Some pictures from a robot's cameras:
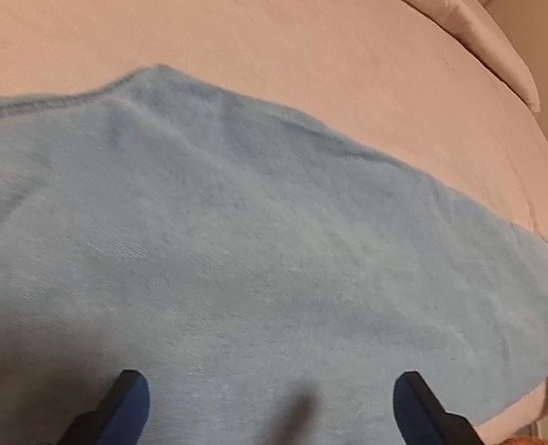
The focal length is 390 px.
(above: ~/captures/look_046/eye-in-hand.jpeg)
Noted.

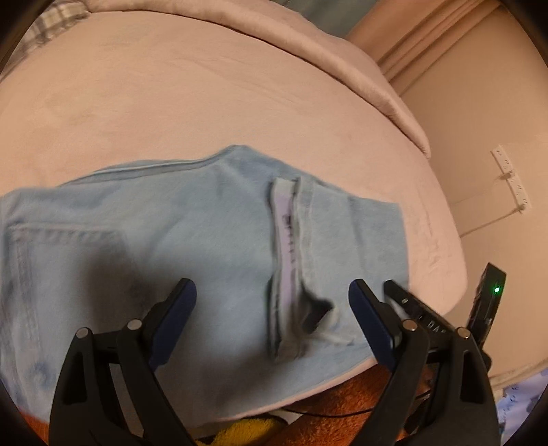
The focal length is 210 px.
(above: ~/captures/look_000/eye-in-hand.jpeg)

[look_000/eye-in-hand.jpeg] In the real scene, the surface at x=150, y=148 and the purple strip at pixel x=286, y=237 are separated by 13.5 centimetres, point to point.
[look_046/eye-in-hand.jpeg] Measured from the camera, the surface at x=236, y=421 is 12.1 centimetres away.
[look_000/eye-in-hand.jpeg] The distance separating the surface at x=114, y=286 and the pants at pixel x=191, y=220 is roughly 6.7 centimetres.
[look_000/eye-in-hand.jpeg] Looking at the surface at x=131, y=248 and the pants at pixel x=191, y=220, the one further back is the pants at pixel x=191, y=220.
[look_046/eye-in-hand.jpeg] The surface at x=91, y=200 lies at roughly 13.3 centimetres from the camera.
